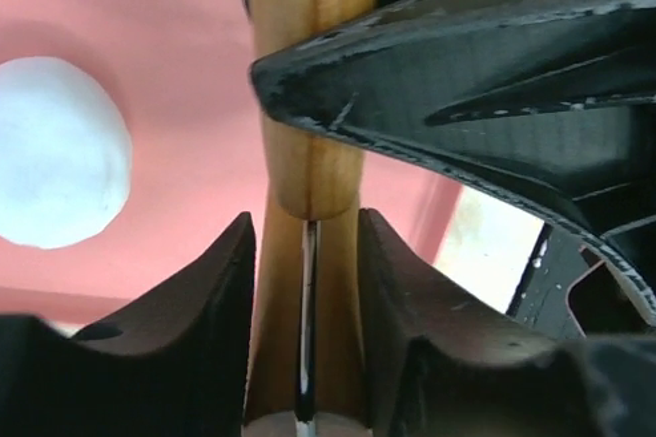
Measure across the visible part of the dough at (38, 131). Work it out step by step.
Actual span ≈ 7.3 cm
Edges: (38, 57), (38, 247)
Span in the image = 247 - 57 = 190 px
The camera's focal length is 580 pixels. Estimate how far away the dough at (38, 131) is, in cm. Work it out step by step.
Distance = focal length * actual span / span in the image = 580 * 7.3 / 190 = 22.3 cm
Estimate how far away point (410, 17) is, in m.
0.097
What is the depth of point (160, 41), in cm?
23.8
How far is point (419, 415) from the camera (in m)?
0.060
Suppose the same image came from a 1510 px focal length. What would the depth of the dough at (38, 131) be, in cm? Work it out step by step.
Distance = focal length * actual span / span in the image = 1510 * 7.3 / 190 = 58.0 cm
